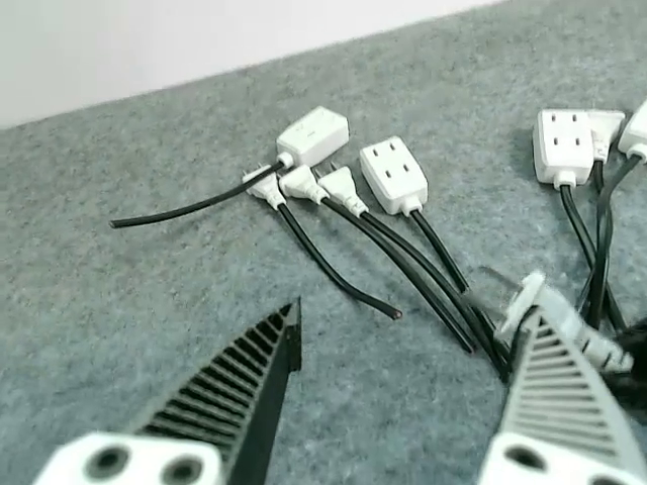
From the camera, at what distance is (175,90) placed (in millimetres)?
425

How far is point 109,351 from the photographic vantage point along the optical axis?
26.1cm

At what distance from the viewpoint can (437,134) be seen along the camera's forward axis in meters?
0.327

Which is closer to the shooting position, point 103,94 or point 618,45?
point 618,45

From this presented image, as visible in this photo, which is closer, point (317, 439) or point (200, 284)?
point (317, 439)

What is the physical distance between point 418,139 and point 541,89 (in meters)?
0.101

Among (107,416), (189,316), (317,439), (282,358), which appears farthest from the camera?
(189,316)

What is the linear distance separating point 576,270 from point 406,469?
13.5 centimetres

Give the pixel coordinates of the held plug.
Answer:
(561,311)

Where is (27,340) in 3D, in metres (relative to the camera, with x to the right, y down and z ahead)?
(-0.178, 0.058, 0.275)

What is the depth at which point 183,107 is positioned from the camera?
1.329ft

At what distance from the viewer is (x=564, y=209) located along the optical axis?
0.267 meters

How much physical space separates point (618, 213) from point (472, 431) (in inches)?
6.05

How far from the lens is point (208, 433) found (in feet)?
0.273

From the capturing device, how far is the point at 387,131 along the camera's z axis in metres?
0.339

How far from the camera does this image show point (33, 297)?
0.970 feet

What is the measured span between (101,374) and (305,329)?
115mm

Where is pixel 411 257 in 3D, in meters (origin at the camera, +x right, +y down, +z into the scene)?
(0.049, 0.008, 0.254)
